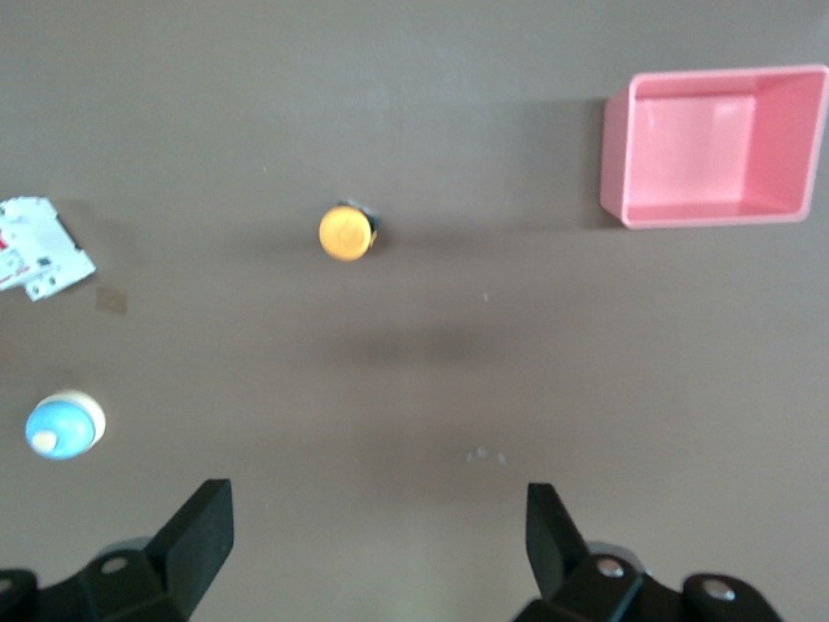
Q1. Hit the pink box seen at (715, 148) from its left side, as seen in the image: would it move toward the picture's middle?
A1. no

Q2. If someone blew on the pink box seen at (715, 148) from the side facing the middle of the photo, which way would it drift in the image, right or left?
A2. right

